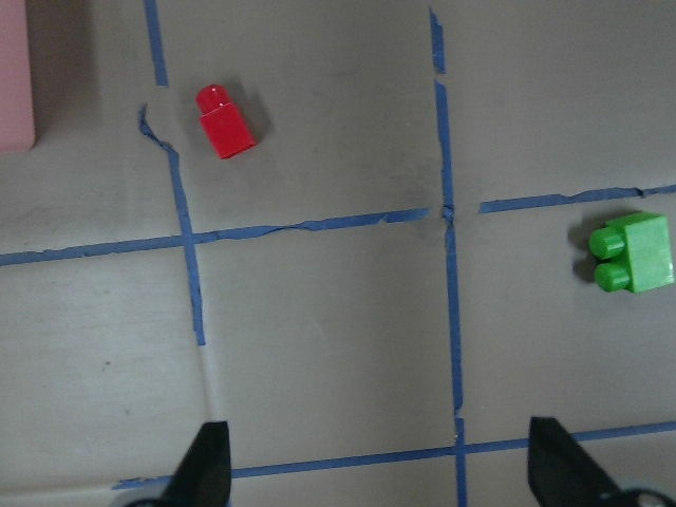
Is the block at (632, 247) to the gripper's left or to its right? Aligning the TCP with the block at (632, 247) requires a shift to the right.
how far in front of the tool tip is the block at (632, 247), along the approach Depth-wise, along the approach, the block at (632, 247) lies in front of the fingers by 26.6 cm.
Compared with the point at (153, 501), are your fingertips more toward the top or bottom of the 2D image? The fingertips are nearer the top of the 2D image than the point at (153, 501).
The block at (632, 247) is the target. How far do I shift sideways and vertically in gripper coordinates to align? The in-plane displacement from the gripper axis to the block at (632, 247) amounts to 24.0 cm to the right and 3.9 cm up.
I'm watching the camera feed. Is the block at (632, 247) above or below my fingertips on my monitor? The block at (632, 247) appears above the fingertips in the photo.
